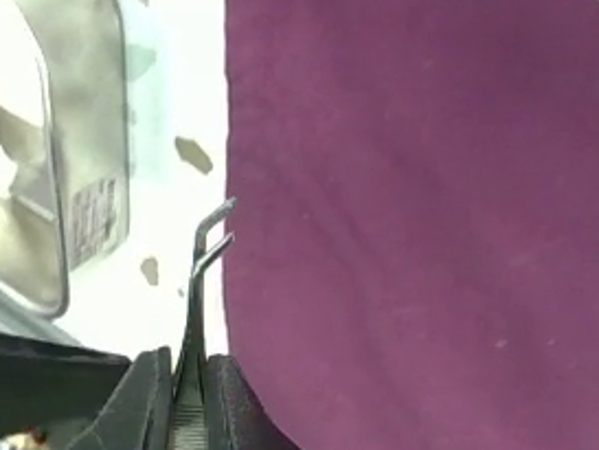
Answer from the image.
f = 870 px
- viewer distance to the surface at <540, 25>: 22 centimetres
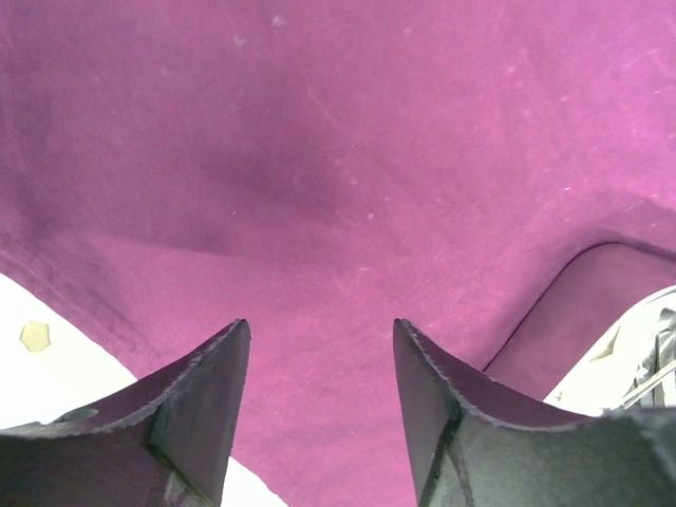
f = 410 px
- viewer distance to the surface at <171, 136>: 14 centimetres
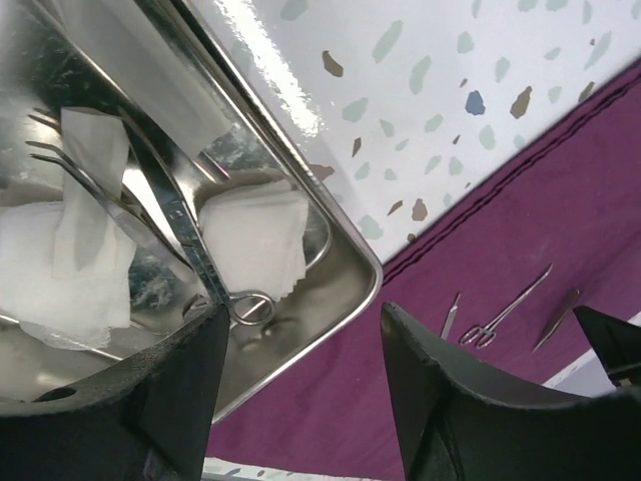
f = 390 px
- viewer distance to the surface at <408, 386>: 11 centimetres
